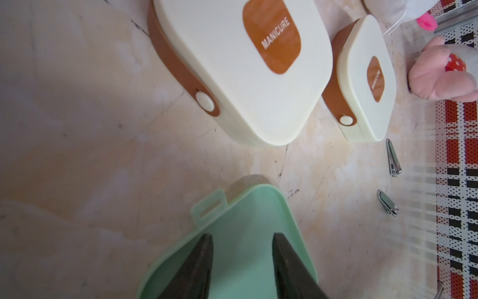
Operator: A list sorted from nearest to farthest from the camera puts the lid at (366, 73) before the pink toy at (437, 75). Is that order correct or wrong?
Robot: correct
Operator: Turning the image 90 degrees clockwise, in which half would the pink toy land, bottom or top?
Robot: bottom
Operator: Measuring x from the photo's centre, increasing to the right, is the lid's horizontal error negative or positive?
Robot: positive
Operator: If this photo were flipped top-to-bottom, on which side of centre would the lid be: left or right?
Robot: right
Operator: Of the pink toy and the lid, is the pink toy the one that isn't nearer the camera?
Robot: yes
Operator: After flipping this image so left swaps with right, is the pink toy on the right or left?
Robot: left
